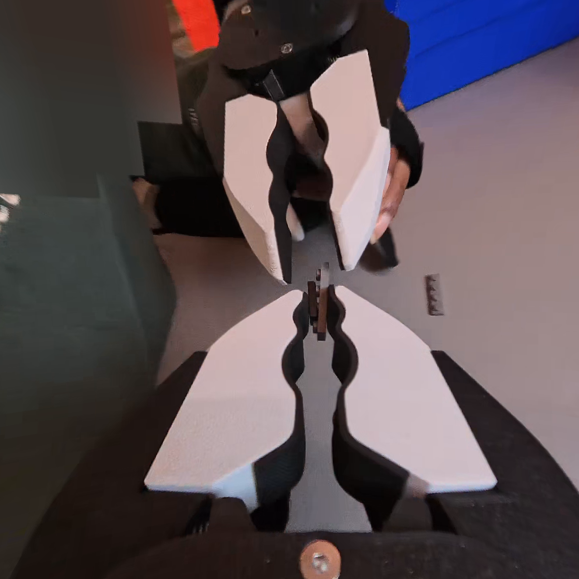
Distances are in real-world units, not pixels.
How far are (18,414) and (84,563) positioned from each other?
0.15 metres

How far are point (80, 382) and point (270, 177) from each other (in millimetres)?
153

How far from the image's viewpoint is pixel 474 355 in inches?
8.21

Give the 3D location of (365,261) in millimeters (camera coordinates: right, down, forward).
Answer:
(60, -21, 270)

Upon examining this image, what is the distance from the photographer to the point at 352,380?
8.3cm

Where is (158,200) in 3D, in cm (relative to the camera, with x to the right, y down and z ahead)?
(-12.3, -8.3, 35.8)

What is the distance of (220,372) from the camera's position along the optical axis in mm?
89

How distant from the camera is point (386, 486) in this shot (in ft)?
0.21

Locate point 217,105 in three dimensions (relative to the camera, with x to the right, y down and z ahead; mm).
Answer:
(-33, -86, 179)

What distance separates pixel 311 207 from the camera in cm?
30.1

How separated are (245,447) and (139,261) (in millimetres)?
234

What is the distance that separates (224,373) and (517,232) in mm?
247

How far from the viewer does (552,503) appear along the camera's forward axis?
5.4 cm

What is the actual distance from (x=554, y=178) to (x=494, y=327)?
0.14m

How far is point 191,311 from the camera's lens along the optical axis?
0.29m

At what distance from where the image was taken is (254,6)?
7.33 inches

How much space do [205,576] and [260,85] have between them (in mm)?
187

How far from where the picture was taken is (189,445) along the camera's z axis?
0.230 ft
